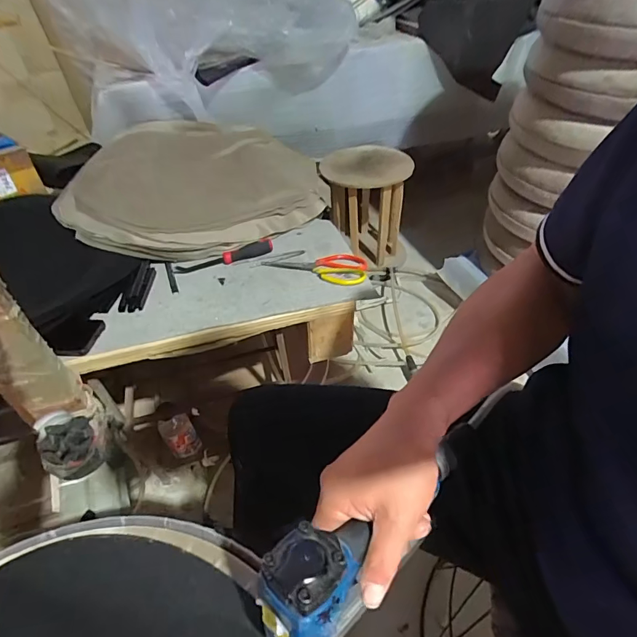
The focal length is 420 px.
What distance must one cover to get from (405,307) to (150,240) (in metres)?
0.824

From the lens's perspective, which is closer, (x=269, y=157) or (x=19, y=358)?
(x=19, y=358)

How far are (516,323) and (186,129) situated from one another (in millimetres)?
1236

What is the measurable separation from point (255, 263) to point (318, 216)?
0.210 meters

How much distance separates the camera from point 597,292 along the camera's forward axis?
0.314 m

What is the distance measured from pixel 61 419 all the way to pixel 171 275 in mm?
317

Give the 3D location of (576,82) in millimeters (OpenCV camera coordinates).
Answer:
(511, -469, 830)

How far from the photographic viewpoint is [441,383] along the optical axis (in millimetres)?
343

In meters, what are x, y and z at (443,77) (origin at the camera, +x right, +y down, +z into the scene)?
(0.400, -0.775, 1.344)

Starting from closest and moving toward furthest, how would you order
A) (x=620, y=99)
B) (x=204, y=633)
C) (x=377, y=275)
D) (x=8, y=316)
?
(x=204, y=633) < (x=8, y=316) < (x=620, y=99) < (x=377, y=275)

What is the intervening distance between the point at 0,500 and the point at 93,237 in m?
0.705

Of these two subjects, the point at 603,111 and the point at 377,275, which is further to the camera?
the point at 377,275

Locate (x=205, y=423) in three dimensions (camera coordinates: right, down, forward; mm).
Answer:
(-277, 257, 1027)

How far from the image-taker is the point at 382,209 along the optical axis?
1.353m

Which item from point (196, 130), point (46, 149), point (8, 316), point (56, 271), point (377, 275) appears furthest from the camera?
point (46, 149)

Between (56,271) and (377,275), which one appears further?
(377,275)

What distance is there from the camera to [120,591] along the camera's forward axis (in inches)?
14.29

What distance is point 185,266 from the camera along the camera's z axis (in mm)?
836

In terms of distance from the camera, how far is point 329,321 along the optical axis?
29.66 inches

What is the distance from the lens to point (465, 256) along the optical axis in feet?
4.268

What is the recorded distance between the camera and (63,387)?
1.955ft

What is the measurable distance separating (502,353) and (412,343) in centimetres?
91.5

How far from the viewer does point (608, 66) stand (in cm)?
78.1
